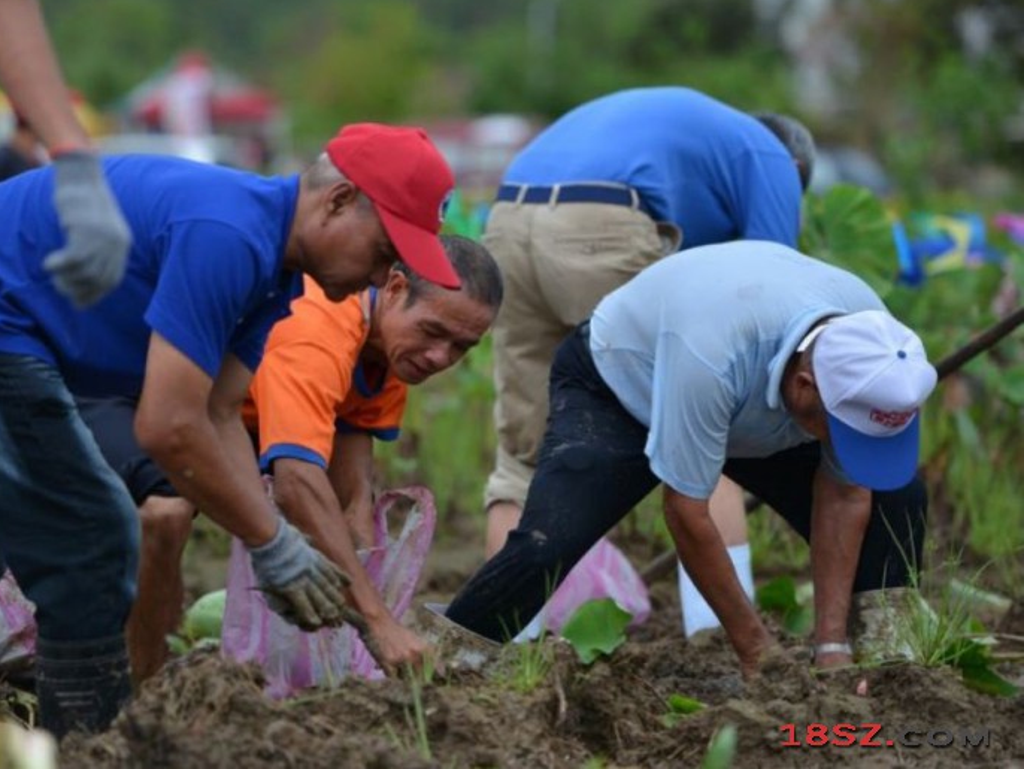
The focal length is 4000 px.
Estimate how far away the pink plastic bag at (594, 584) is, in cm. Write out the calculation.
Opposite edges: (542, 611), (651, 610)
Actual span ≈ 30.2 cm
Span in the image = √((651 − 542)² + (611 − 610)²) = 109 px
Depth = focal length × actual span / span in the image = 4000 × 30.2 / 109 = 1108.3 cm
